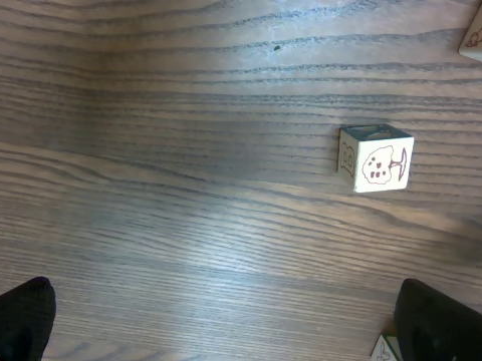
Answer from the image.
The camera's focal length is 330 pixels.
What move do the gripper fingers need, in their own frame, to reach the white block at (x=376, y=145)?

Right by 8.3 centimetres, up by 1.3 centimetres, forward by 9.3 centimetres

